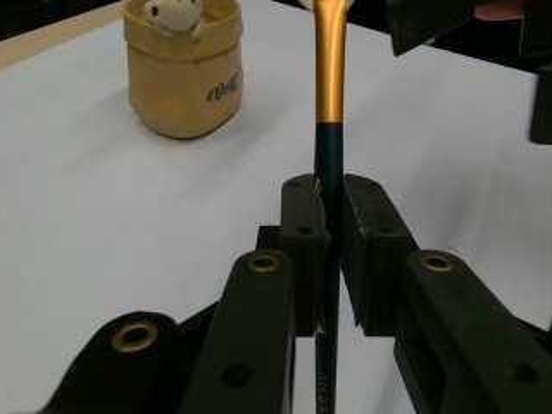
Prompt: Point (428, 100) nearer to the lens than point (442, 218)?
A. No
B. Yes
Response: A. No

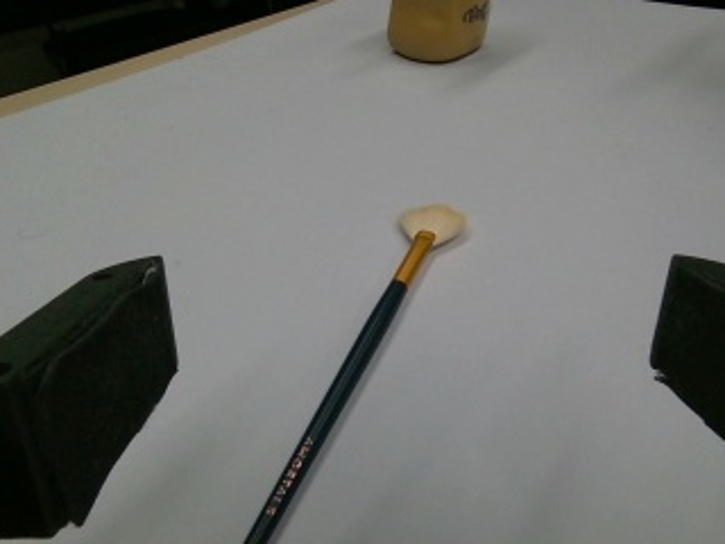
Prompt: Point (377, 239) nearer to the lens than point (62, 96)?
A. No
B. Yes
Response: B. Yes

